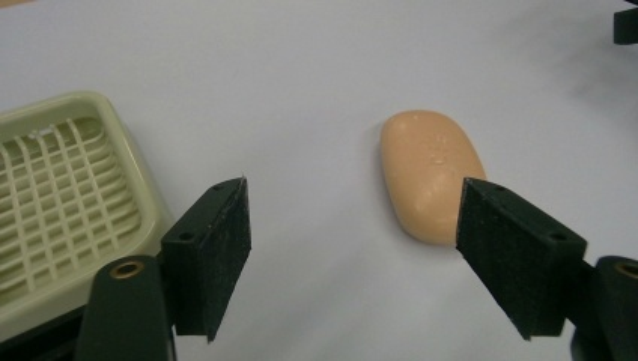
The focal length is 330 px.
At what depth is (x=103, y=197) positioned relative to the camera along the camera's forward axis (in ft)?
0.555

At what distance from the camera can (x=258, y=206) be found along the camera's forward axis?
18.7cm

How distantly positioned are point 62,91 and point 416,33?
29.0 centimetres

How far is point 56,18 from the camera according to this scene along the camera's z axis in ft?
0.931

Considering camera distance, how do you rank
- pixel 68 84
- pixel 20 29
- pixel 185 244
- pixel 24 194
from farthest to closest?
1. pixel 20 29
2. pixel 68 84
3. pixel 24 194
4. pixel 185 244

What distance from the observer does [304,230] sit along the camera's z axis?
18.0cm

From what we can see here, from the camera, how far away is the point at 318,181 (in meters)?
0.199

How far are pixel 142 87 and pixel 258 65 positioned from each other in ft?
0.287

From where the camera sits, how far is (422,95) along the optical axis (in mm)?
249

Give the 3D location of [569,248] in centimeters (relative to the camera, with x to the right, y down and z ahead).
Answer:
(5.1, 1.4, 6.6)

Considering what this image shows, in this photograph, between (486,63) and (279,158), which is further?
(486,63)

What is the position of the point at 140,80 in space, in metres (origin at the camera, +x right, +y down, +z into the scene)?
(-0.134, -0.076, 0.244)

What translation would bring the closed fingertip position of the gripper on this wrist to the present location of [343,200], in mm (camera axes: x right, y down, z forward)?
(5, 4, 78)

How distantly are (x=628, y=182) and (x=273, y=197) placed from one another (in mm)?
228

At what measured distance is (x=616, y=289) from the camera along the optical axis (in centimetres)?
5.8

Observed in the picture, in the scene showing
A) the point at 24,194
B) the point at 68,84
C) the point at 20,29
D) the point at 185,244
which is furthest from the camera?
the point at 20,29

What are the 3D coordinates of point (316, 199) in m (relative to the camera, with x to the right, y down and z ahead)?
(-0.001, 0.011, 0.191)

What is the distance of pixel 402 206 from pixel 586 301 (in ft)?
0.357

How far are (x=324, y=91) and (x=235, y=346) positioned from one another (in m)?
0.179

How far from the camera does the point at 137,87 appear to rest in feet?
0.784

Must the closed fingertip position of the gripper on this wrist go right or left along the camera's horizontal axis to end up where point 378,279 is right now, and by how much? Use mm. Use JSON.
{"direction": "right", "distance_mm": 21}

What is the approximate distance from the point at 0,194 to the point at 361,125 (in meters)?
0.209

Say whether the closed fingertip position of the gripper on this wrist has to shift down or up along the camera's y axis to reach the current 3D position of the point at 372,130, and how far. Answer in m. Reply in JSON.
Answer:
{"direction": "up", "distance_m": 0.042}

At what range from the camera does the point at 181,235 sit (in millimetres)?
70

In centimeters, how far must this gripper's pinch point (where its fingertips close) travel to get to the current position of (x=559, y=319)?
6.5

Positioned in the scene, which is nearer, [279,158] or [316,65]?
[279,158]

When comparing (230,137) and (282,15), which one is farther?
(282,15)
